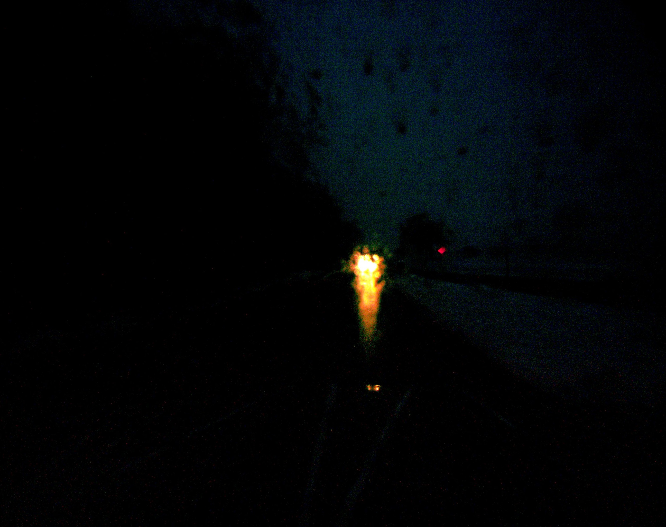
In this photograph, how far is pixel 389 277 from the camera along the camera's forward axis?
21.4 m

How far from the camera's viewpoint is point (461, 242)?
83.9 feet

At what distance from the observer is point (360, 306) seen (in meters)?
8.90

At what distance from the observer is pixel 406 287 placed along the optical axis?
1250 centimetres

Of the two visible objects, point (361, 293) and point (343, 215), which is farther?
point (343, 215)

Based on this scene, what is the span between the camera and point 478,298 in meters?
8.11

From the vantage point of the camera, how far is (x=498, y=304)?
6880 millimetres

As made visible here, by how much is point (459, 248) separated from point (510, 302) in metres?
20.4

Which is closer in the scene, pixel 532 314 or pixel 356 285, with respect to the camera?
pixel 532 314

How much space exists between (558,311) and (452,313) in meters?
2.40

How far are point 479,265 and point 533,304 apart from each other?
69.8 feet

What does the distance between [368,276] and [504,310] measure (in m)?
17.6

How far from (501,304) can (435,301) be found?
6.13 ft

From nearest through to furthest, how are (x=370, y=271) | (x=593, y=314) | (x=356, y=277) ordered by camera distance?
1. (x=593, y=314)
2. (x=356, y=277)
3. (x=370, y=271)

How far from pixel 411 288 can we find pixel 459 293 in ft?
9.37

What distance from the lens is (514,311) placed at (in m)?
5.98

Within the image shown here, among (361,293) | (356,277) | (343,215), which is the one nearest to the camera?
(361,293)

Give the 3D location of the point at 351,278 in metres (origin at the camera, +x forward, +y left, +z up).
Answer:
(21.95, -1.61, -1.13)

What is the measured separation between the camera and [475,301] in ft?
25.3

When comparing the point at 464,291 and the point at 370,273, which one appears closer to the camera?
the point at 464,291

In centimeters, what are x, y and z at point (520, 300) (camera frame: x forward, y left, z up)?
(748, -596, -109)

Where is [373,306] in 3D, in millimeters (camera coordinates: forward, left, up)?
(8716, -1449, -1517)

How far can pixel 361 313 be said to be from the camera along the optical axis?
780 cm
